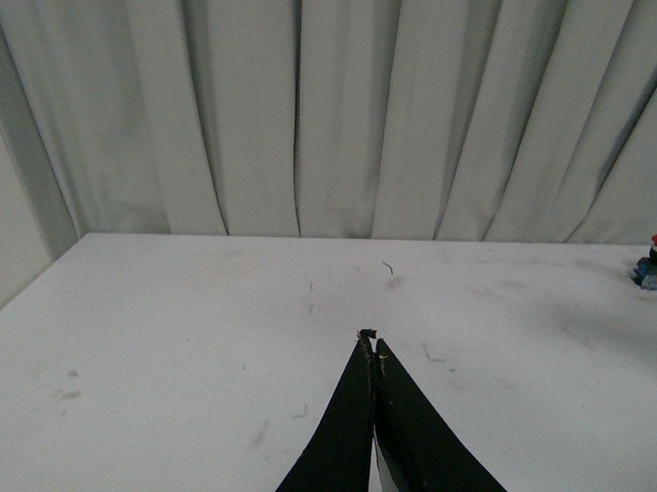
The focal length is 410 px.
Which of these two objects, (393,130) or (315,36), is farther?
(393,130)

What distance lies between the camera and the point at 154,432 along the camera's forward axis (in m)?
0.382

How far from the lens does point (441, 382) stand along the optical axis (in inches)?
17.27

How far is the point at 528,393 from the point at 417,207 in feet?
1.047

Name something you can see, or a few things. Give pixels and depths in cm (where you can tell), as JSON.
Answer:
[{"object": "white curtain", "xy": [309, 114], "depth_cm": 56.0}, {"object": "white table", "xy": [155, 350], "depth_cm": 47.4}, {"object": "tiny bent dark wire", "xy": [389, 267]}]

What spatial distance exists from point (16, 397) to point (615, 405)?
613 mm

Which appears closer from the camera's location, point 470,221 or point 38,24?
point 38,24

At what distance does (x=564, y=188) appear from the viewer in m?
0.617

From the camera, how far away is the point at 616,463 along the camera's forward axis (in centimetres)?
36.6

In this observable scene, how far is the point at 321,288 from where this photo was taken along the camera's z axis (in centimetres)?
58.1

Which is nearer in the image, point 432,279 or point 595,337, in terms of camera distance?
point 595,337

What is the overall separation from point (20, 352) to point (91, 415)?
0.150 m

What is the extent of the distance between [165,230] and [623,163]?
2.389ft

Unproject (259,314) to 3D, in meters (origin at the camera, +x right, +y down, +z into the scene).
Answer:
(-0.091, 0.081, 0.532)

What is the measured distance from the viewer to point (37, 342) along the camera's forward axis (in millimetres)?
481

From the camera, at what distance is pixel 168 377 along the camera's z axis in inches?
17.23

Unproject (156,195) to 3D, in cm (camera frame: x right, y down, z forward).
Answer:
(-28.0, -9.2, 66.1)

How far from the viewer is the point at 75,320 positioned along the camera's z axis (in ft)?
1.691
